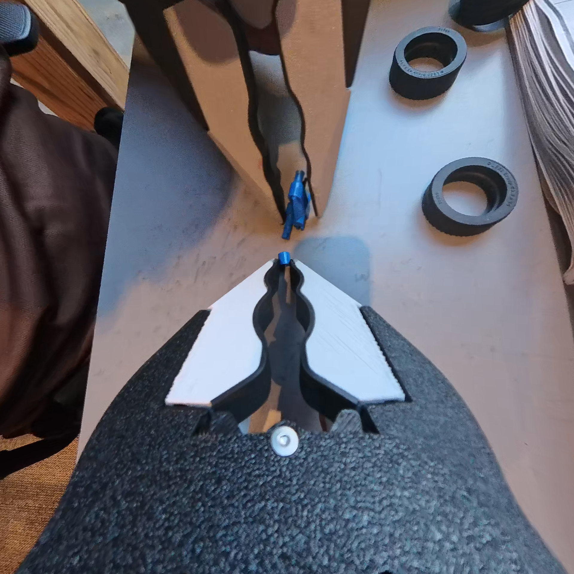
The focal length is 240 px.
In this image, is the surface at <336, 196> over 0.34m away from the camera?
nope
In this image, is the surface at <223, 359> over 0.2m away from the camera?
nope
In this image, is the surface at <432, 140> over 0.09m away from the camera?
yep
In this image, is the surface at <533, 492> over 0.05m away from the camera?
yep
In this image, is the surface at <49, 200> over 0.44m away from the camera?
nope
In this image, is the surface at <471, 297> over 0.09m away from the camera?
yep
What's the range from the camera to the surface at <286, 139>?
0.175m
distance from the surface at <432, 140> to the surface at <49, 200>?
0.276m
